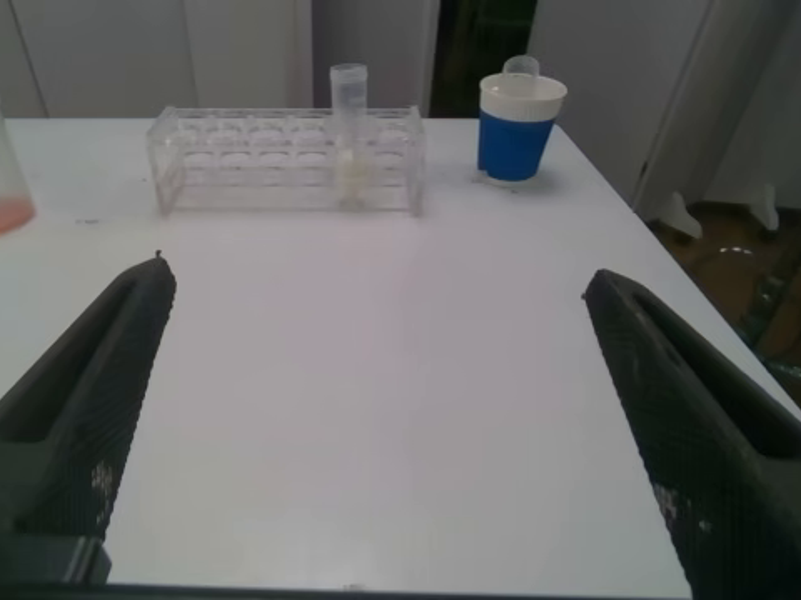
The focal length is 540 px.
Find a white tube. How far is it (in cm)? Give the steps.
Position in the image: (351, 142)
Opposite edges: (348, 63), (353, 208)
Size in pixels = √((353 − 348)² + (208 − 63)²) = 145 px
Actual size ≈ 12.2 cm
Depth = focal length × actual size ÷ size in pixels = 540 × 12.2 ÷ 145 = 45.4 cm
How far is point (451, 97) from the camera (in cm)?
260.4
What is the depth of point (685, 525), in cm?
8.2
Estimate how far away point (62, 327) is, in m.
0.374
